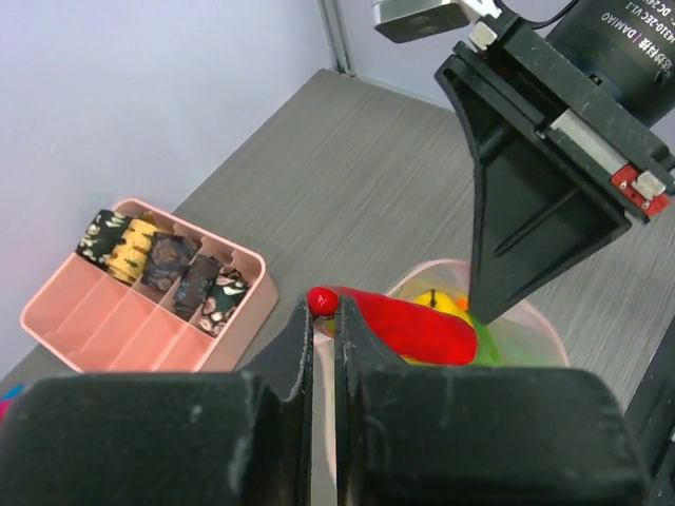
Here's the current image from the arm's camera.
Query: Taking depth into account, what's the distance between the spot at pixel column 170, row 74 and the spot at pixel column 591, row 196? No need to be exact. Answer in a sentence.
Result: The straight-line distance between the spot at pixel column 170, row 74 and the spot at pixel column 591, row 196 is 0.63 m.
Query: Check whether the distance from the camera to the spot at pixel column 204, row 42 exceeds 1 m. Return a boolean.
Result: false
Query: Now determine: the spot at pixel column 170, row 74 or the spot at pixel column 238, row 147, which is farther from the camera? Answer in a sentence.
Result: Comparing the spot at pixel column 238, row 147 and the spot at pixel column 170, row 74, the more distant object is the spot at pixel column 238, row 147.
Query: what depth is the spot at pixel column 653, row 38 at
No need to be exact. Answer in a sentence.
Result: The camera sees the spot at pixel column 653, row 38 at a depth of 0.14 m.
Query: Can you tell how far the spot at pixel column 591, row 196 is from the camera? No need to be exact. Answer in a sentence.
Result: The distance between the camera and the spot at pixel column 591, row 196 comes out to 0.16 m.
